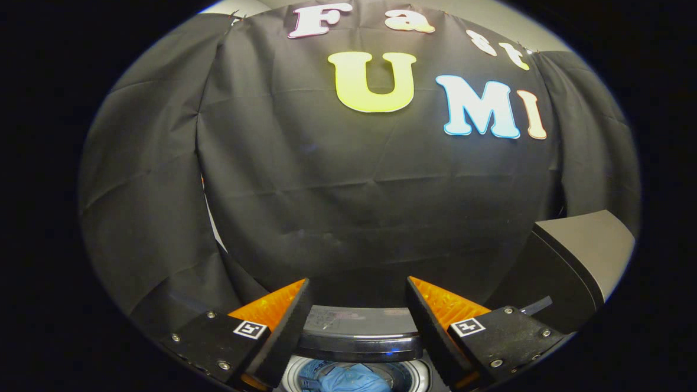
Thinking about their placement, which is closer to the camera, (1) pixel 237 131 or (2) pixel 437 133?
(1) pixel 237 131

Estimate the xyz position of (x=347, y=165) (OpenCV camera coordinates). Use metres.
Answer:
(-0.005, -0.105, 0.563)

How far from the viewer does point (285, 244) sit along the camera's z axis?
57.6cm

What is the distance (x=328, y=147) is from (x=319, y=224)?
271 mm

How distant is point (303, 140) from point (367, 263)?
0.51m

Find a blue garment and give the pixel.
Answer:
(349, 385)

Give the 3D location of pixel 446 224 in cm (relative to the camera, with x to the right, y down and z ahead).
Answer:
(34.0, 11.0, 60.8)

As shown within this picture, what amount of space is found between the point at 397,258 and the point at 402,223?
0.15 m

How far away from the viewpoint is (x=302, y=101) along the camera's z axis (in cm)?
49.5

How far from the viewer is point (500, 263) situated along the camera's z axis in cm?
63.4

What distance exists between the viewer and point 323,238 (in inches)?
23.80

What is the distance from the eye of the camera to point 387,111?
0.53 meters

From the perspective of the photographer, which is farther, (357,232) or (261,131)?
(357,232)

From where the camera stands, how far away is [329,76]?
485 millimetres

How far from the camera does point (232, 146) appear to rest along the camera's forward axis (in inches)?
17.79

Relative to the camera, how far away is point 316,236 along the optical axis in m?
0.60

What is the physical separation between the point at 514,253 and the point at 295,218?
0.96 metres

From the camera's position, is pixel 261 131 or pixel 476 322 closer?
pixel 476 322

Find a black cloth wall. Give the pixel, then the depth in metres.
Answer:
(362, 208), 0.600 metres
